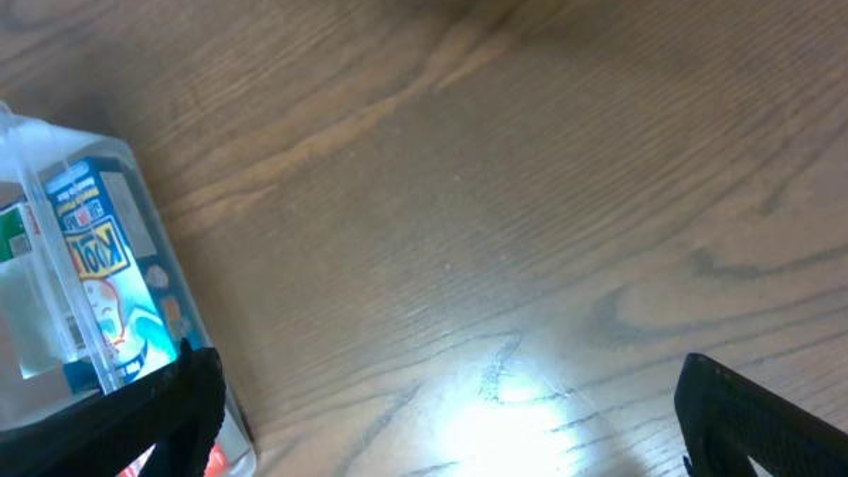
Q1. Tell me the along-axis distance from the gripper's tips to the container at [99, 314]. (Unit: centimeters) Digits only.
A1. 20.6

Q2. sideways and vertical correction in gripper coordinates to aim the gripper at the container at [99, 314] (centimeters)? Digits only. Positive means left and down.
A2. [26.2, 13.4]

